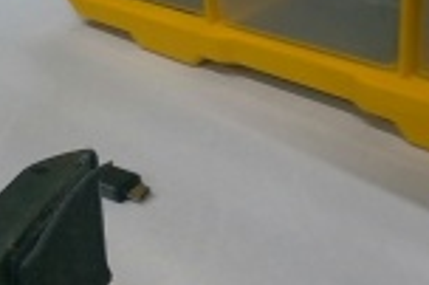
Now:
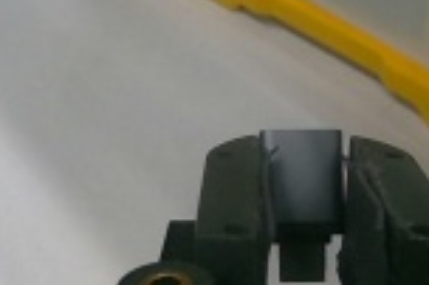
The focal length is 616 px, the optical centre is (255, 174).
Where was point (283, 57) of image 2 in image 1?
[248, 100]
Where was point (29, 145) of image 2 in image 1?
out of view
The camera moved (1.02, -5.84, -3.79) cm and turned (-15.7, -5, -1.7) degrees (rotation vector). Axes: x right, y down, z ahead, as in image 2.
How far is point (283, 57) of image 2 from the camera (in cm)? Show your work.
Match in image 1: (248, 100)
Lens distortion: small
Without the rotation = (248, 100) rotated by (15.7, 5, 1.7) degrees = (309, -82)
Parallax in y = -82 - 57 = -139 px
Pixels from centre = -82 - 174 = -256 px
Depth = (focal length · move down - pixels from centre · move ahead) / parallax = (616 · (-5.84) - (-256) · (-3.79)) / (-139) = (-3597.44 - 970.24) / (-139) = -4567.68 / (-139) = 32.9 cm
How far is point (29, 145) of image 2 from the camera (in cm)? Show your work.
Match in image 1: out of view, so can't triangulate
Estimated depth ≈ 31.1 cm
